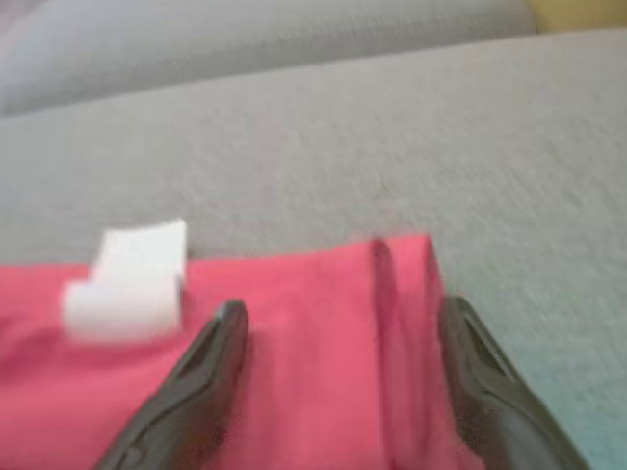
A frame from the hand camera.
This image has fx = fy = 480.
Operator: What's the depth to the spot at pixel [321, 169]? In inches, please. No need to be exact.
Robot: 7
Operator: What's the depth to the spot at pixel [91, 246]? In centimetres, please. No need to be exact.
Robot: 17
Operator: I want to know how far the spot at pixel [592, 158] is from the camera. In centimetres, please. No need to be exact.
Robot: 18
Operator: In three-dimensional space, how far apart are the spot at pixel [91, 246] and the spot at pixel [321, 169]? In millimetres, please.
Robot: 88
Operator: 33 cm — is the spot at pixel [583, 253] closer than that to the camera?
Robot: Yes.
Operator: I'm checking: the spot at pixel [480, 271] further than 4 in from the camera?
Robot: Yes.
